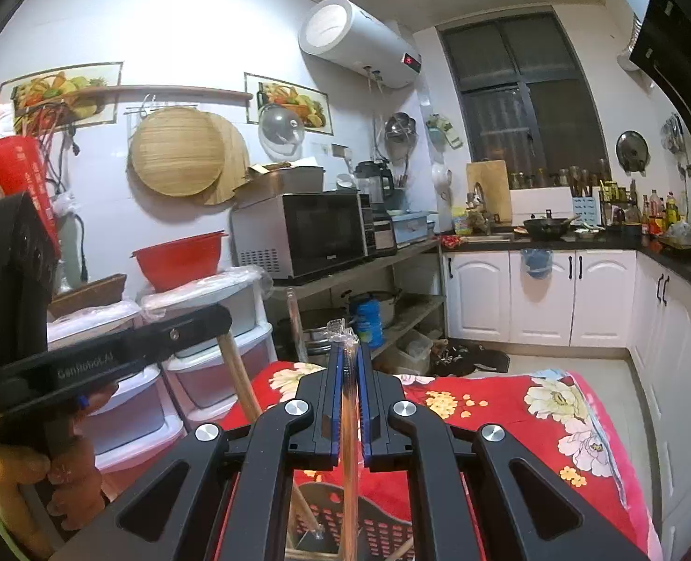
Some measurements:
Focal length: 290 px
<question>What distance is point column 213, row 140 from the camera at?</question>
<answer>93 centimeters, roughly.</answer>
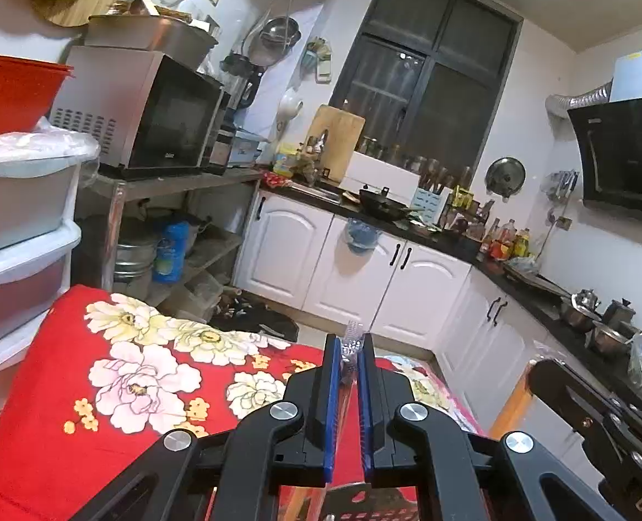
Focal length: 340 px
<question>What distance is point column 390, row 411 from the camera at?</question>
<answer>8 centimeters, roughly.</answer>
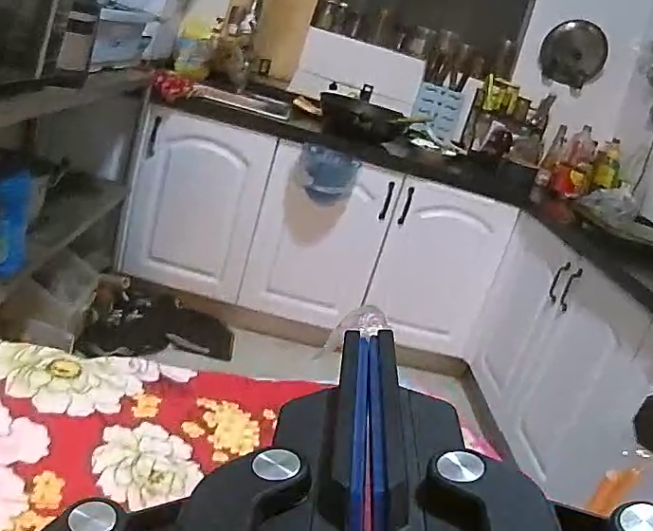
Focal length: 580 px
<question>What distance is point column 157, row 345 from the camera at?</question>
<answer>172 centimeters, roughly.</answer>
